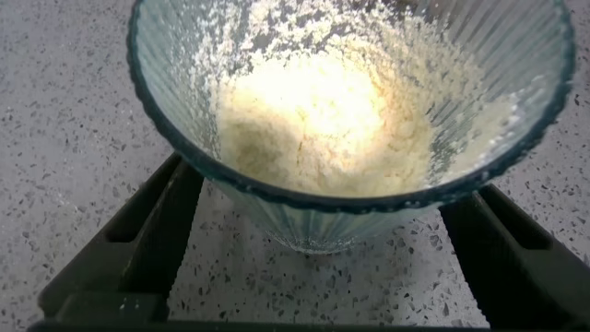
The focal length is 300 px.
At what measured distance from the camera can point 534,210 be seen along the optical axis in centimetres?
14.6

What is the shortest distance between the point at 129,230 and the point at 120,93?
0.456 ft

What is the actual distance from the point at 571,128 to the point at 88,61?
0.979 ft

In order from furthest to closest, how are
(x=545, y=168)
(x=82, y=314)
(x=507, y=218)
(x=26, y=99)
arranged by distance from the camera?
(x=26, y=99)
(x=545, y=168)
(x=507, y=218)
(x=82, y=314)

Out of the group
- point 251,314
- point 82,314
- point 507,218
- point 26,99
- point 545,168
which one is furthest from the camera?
point 26,99

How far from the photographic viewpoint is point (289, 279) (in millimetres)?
138

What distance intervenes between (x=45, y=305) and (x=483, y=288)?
11.2 centimetres

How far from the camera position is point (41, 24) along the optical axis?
0.215 meters

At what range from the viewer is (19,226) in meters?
0.154

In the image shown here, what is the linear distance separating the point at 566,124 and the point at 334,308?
0.163m

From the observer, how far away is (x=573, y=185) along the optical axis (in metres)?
0.150

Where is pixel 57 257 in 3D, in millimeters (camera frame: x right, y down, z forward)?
(-115, 46, 147)

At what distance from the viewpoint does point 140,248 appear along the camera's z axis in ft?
0.245

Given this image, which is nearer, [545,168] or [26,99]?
[545,168]

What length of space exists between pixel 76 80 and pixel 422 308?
239mm

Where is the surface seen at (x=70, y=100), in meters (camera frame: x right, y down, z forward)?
(-0.138, -0.041, 0.186)

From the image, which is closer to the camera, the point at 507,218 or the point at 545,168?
the point at 507,218

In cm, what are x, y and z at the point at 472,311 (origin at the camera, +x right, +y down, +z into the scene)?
(8.1, 6.5, 13.0)

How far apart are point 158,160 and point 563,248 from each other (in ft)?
0.564

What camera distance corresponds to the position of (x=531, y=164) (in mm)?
156

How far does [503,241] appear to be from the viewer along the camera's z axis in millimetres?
79

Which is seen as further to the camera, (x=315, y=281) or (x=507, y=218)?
(x=315, y=281)

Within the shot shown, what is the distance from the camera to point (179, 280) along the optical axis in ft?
0.460
